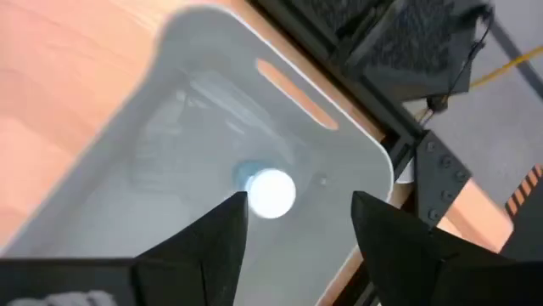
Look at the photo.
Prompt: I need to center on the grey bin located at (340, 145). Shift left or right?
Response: right

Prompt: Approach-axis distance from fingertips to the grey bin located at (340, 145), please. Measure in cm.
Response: 6.0

